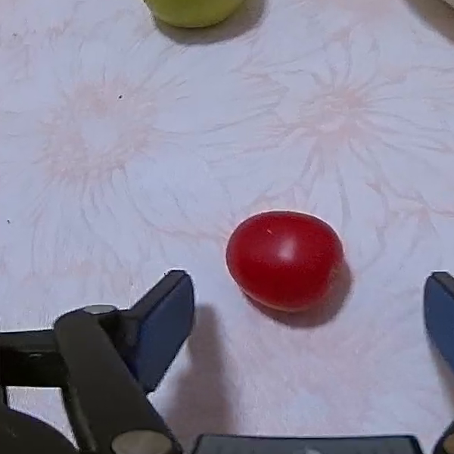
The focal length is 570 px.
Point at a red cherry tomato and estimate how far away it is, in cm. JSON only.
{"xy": [287, 258], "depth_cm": 15.9}
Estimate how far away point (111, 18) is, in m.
0.258
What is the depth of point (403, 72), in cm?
23.0
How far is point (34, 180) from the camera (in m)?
0.204
